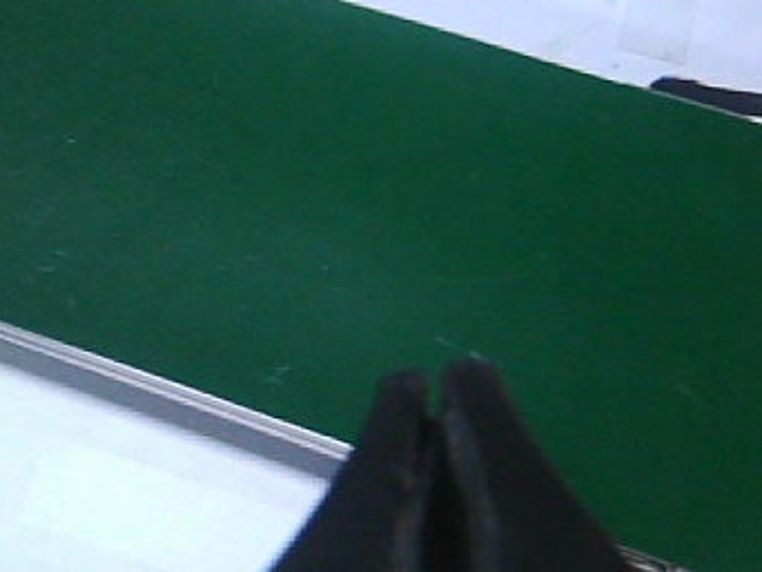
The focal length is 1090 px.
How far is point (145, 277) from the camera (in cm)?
34.1
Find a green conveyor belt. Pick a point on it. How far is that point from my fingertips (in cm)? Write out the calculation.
Where the fingertips would meet: at (455, 455), depth ≈ 11.7 cm
Green conveyor belt: at (252, 190), depth ≈ 35.5 cm
Ahead = object depth - fingertip depth = 35.5 - 11.7 = 23.8 cm
Right of the fingertips ≈ -5.9 cm
Down from the fingertips ≈ -2.0 cm
Distance = sqrt(ahead^2 + right^2 + down^2) = sqrt(23.8^2 + (-5.9)^2 + (-2.0)^2) = 24.6 cm
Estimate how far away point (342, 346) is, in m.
0.332
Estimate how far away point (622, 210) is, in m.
0.354
